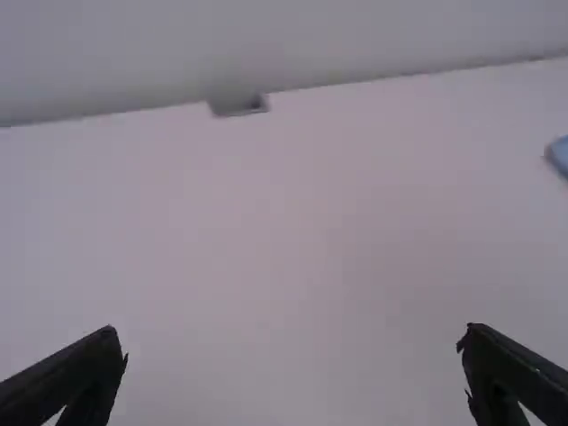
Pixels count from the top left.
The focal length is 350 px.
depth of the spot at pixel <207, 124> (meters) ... 0.380
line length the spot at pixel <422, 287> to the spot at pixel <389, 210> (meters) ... 0.084
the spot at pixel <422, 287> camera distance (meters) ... 0.303
